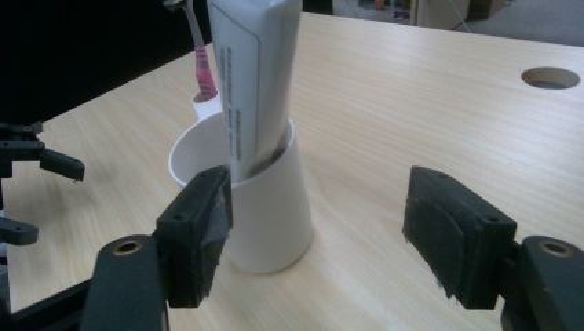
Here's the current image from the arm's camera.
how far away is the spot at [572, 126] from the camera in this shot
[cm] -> 26.6
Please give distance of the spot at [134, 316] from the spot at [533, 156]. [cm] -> 30.7
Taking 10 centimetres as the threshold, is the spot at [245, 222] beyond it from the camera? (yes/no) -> Yes
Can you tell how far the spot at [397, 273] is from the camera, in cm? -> 20.0
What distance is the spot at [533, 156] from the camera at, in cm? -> 25.0
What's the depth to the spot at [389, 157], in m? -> 0.281
